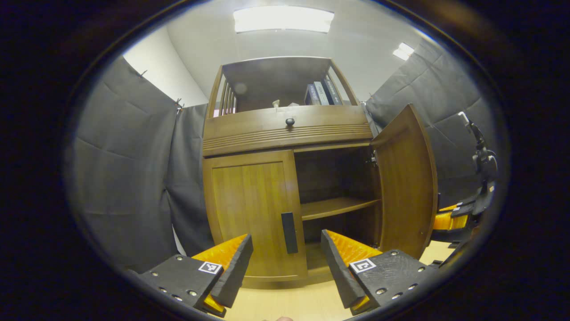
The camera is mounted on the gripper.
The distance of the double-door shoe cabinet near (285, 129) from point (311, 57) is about 25 inches.
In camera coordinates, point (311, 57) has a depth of 24 inches.
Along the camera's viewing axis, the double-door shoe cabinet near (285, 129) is 17 inches out.
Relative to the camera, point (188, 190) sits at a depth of 35 inches.
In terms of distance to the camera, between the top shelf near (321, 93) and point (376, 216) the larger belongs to the top shelf near (321, 93).
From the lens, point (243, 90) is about 33 inches away.
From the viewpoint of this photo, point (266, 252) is 14 inches away.
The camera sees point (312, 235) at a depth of 27 inches.
